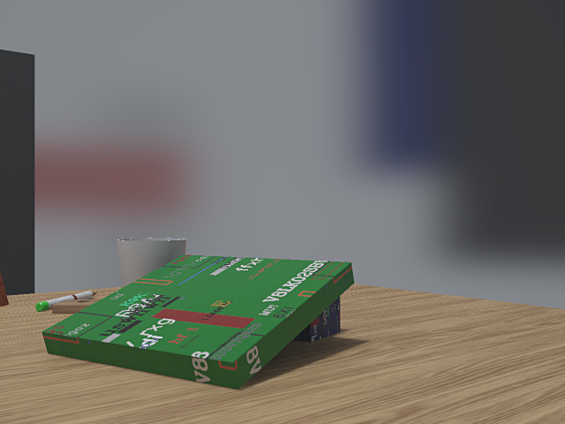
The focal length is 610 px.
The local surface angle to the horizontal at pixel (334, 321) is 90 deg.
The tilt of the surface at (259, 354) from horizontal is 90 deg.
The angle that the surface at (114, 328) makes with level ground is 17 deg.
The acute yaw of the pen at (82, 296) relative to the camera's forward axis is 12 deg.
